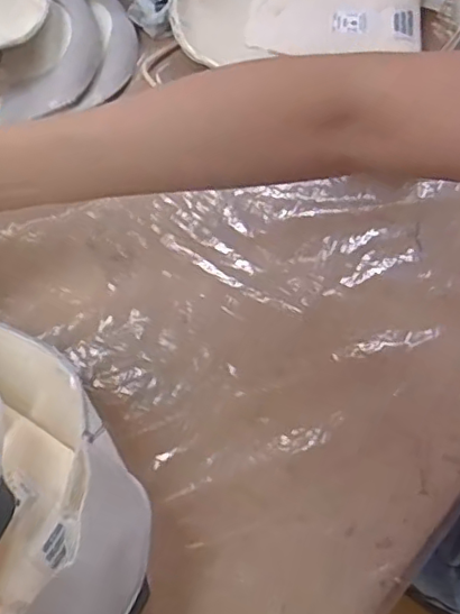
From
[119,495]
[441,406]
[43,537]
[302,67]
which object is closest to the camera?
[302,67]

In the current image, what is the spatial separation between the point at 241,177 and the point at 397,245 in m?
0.170

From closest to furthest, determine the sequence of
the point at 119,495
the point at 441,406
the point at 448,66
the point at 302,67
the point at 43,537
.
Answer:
1. the point at 448,66
2. the point at 302,67
3. the point at 119,495
4. the point at 43,537
5. the point at 441,406

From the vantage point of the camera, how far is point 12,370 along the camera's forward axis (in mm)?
416

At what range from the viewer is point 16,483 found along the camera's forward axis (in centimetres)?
40.4

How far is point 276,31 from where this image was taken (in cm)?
50.8

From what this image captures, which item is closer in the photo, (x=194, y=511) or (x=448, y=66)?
(x=448, y=66)

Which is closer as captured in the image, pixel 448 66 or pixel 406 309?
pixel 448 66

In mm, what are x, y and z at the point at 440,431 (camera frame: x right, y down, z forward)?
(139, 82, 446)

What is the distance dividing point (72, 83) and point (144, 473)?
29.4cm

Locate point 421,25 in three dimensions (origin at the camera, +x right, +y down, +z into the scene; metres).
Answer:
(0.152, -0.223, 0.513)

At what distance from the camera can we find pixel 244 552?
422 millimetres

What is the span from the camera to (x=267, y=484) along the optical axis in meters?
0.435

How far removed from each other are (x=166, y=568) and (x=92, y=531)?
0.105 meters

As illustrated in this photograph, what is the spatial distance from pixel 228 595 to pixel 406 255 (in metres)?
0.256

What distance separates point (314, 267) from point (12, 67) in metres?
0.270

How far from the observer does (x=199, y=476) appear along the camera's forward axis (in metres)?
0.434

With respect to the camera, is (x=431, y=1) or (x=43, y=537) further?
(x=431, y=1)

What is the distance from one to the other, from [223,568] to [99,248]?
0.234m

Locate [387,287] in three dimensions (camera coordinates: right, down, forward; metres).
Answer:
(0.112, -0.014, 0.473)

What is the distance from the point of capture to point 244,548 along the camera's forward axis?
423 mm

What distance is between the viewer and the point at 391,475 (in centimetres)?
43.7

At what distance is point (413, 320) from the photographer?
0.465m
